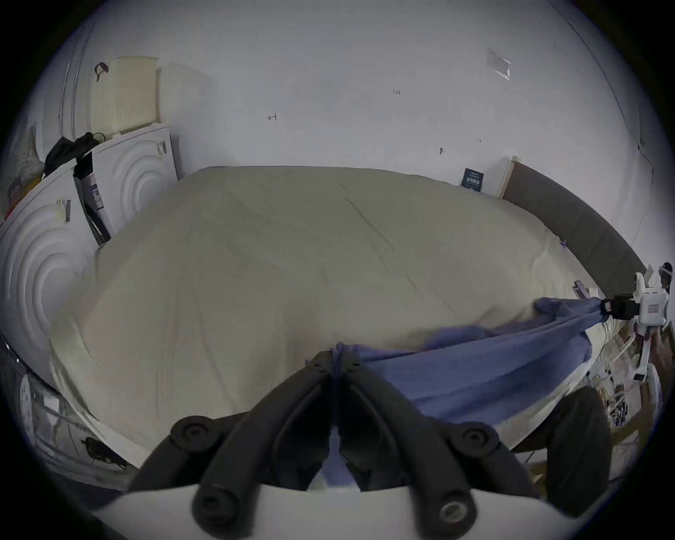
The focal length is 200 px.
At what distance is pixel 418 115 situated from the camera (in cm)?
82.5

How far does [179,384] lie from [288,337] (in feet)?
0.518

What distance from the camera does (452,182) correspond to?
1091 mm

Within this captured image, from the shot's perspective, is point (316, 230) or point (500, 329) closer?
point (500, 329)

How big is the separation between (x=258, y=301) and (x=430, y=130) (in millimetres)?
1225

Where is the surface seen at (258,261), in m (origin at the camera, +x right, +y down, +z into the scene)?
(-0.141, -0.017, 0.334)

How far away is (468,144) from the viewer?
2.987ft

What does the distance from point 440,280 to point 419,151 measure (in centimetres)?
99.4

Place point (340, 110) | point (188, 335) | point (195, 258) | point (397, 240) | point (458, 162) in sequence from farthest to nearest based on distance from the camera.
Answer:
point (458, 162) → point (340, 110) → point (397, 240) → point (195, 258) → point (188, 335)

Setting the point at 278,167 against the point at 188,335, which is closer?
the point at 188,335

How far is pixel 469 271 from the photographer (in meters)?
0.370

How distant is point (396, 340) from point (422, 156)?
114.6cm

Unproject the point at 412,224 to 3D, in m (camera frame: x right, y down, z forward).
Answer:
(0.194, -0.121, 0.489)

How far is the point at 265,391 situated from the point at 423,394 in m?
0.166

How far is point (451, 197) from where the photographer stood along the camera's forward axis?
773mm

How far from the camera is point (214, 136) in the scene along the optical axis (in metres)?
0.824

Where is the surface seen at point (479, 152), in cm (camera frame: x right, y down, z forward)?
(92.4, -77.8, 93.4)

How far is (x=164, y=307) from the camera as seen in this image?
238 millimetres

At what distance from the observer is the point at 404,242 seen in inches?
16.58

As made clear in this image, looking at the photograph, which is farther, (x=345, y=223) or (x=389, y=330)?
(x=345, y=223)

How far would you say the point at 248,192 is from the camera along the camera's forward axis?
22.85 inches

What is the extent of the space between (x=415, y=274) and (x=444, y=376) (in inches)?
8.04

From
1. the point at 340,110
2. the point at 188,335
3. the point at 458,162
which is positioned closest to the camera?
the point at 188,335
